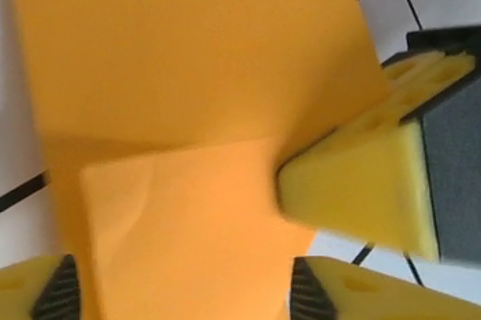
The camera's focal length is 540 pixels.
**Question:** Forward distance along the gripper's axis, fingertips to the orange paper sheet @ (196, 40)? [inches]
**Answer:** 3.1

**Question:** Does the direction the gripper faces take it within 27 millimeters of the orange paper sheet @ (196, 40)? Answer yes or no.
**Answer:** Yes

